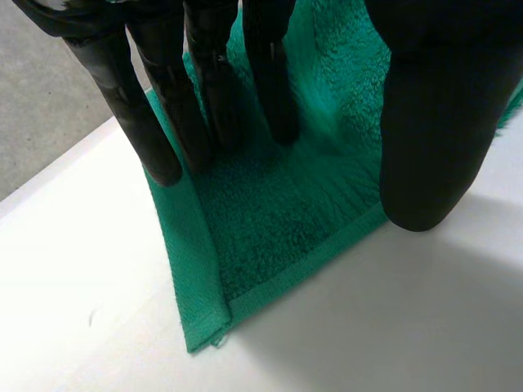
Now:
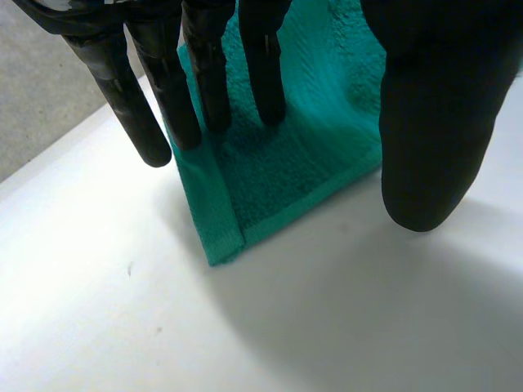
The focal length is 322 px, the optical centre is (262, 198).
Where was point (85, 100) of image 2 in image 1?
[74, 127]
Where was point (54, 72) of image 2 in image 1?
[42, 99]
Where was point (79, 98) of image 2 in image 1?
[68, 124]
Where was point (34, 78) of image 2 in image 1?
[22, 106]
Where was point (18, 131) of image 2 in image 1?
[5, 159]
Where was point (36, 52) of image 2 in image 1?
[24, 81]
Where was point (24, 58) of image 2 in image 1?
[12, 87]
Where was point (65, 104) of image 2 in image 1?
[54, 130]
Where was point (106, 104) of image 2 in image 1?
[95, 130]
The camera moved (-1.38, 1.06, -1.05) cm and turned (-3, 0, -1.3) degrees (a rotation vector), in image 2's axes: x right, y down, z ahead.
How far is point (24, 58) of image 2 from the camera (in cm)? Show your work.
Same point in image 1: (12, 87)
Lens distortion: small
Without the rotation = (12, 87) rotated by (3, 0, 1.3) degrees = (10, 62)
Disparity in x = 10 - 24 = -14 px
Pixels from centre = 10 - 262 = -252 px
Depth = (focal length * move right - pixels from centre * move ahead) / disparity = (322 * (-1.38) - (-252) * (-1.05)) / (-14) = (-444.36 - 264.6) / (-14) = -708.96 / (-14) = 50.6 cm
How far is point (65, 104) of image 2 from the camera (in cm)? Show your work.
Same point in image 1: (54, 130)
Lens distortion: small
Without the rotation = (54, 130) rotated by (3, 0, 1.3) degrees = (53, 107)
Disparity in x = 53 - 65 = -12 px
Pixels from centre = 53 - 262 = -209 px
Depth = (focal length * move right - pixels from centre * move ahead) / disparity = (322 * (-1.38) - (-209) * (-1.05)) / (-12) = (-444.36 - 219.45) / (-12) = -663.81 / (-12) = 55.3 cm
